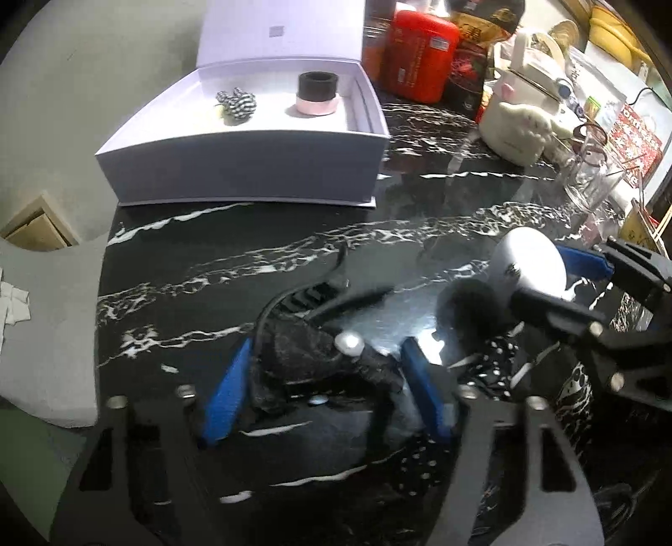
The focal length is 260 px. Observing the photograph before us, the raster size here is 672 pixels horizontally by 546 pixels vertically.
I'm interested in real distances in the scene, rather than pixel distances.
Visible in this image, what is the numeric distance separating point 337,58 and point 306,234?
0.857ft

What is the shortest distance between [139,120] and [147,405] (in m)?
0.246

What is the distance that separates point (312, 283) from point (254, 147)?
0.297 ft

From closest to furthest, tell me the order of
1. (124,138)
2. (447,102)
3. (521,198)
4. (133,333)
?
1. (133,333)
2. (124,138)
3. (521,198)
4. (447,102)

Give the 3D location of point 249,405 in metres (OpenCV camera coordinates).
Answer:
(-0.038, 0.066, 0.109)

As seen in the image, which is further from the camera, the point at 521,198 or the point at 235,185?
the point at 521,198

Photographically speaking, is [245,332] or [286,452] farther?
[245,332]

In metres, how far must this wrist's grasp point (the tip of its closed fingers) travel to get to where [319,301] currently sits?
0.021

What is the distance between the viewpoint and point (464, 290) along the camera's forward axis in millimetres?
152

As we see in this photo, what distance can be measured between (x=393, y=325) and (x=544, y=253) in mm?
96

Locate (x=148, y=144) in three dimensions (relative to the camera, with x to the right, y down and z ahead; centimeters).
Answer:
(-12.2, -8.4, 12.9)

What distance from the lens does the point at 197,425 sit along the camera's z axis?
6.2 cm

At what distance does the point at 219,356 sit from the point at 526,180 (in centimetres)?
37.1

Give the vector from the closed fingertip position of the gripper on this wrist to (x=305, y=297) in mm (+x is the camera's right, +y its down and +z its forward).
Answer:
(-12, -19, 11)

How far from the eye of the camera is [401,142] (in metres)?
0.243

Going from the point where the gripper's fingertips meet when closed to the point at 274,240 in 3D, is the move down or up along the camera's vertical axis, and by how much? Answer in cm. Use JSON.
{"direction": "up", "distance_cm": 5.3}

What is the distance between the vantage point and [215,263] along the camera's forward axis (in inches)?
5.92

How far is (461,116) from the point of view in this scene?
12.83 inches

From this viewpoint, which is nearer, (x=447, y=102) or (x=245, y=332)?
(x=245, y=332)

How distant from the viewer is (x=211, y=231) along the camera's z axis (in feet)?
0.536

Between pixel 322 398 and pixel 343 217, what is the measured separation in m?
0.118

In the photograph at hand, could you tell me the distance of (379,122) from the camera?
15.4cm

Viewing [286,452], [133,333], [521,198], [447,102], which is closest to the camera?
[286,452]

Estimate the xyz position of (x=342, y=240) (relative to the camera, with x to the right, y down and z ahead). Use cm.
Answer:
(0.9, -1.9, 16.6)

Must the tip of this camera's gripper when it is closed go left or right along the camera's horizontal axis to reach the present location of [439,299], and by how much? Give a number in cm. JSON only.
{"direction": "right", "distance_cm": 6.9}

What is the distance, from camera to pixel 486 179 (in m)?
0.226

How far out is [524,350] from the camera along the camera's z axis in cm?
13.0
